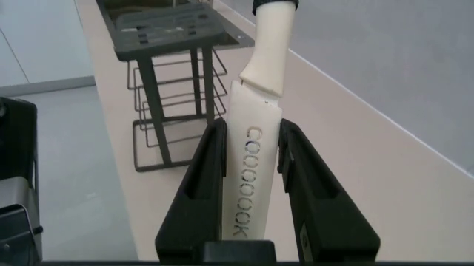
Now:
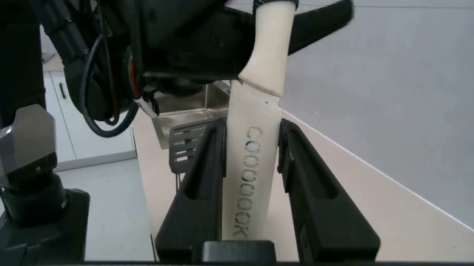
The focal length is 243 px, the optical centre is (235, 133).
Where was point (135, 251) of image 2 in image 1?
[103, 175]
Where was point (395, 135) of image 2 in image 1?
[364, 53]
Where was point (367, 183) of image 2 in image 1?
[331, 99]
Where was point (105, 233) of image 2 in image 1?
[69, 159]
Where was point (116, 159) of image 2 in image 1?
[74, 86]
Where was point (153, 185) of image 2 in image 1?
[107, 97]
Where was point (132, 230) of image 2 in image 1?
[98, 156]
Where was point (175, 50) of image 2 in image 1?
out of view
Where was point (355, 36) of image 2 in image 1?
out of view
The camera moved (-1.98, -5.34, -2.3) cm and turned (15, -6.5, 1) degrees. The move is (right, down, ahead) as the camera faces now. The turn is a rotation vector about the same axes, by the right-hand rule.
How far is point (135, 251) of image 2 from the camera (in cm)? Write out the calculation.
In image 1: (103, 175)
Lens distortion: small
With the camera's turn undone = (103, 175) rotated by (-15, 6.5, -1) degrees = (129, 243)
Parallax in y = 243 - 251 = -8 px, too small to triangulate
Depth ≈ 118.2 cm
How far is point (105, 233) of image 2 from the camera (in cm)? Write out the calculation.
In image 1: (69, 159)
Lens distortion: small
With the camera's turn undone = (69, 159) rotated by (-15, 6.5, -1) degrees = (99, 225)
Parallax in y = 225 - 233 = -8 px, too small to triangulate
Depth ≈ 127.4 cm
